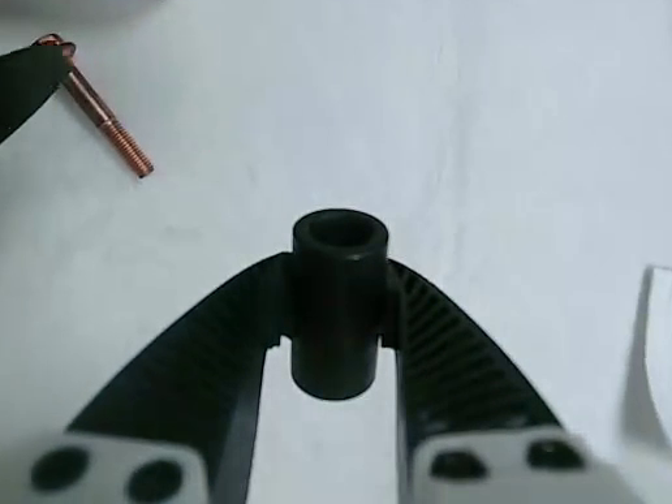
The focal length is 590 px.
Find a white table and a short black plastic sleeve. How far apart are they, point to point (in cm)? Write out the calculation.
White table: pixel (474, 74), depth ≈ 27.9 cm
Short black plastic sleeve: pixel (339, 297), depth ≈ 11.8 cm
Offset in the image plane ≈ 9.7 cm
Depth offset = 27.9 − 11.8 = 16.1 cm
Distance = √(offset in the image plane² + depth offset²) = √(9.7² + 16.1²) = 18.8 cm
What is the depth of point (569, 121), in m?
0.281
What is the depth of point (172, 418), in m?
0.083
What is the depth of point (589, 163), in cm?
28.2
